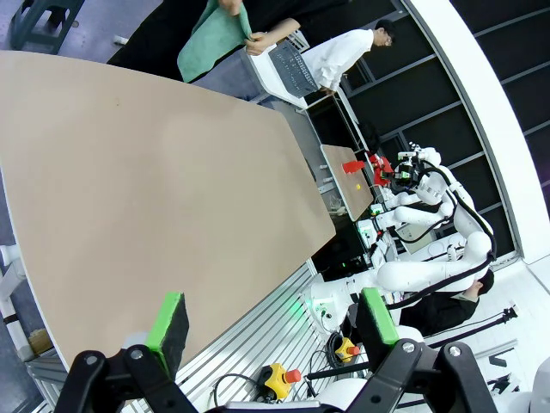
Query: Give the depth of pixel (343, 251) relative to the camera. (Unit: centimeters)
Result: around 239.9 centimeters
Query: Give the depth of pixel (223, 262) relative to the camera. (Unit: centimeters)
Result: around 64.1 centimeters
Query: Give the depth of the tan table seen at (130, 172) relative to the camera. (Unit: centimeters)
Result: around 51.0 centimeters
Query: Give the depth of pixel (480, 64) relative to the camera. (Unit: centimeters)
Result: around 327.9 centimeters
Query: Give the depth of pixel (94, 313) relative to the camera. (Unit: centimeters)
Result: around 36.1 centimeters
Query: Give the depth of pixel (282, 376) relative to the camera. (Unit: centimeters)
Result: around 76.6 centimeters
